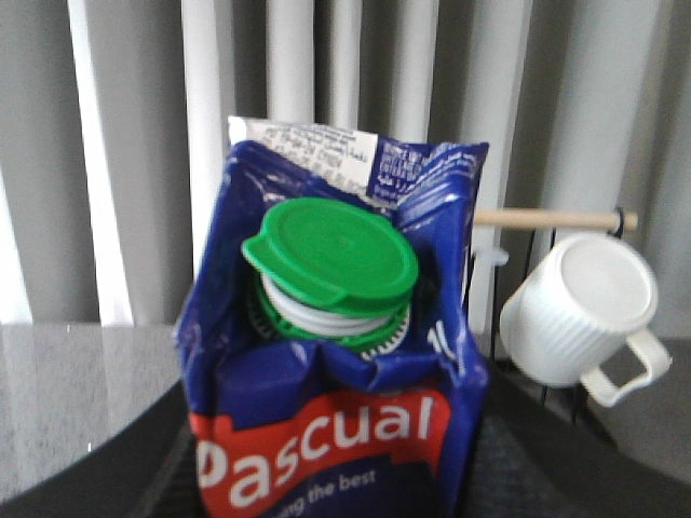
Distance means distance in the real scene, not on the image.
Q: what is distance between the point at (89, 246) and the point at (141, 340)
A: 5.3 inches
Q: what is distance between the point at (103, 236) and the point at (96, 289)
A: 3.8 inches
Q: what is distance between the point at (159, 478) and the point at (397, 489)
A: 1.7 inches
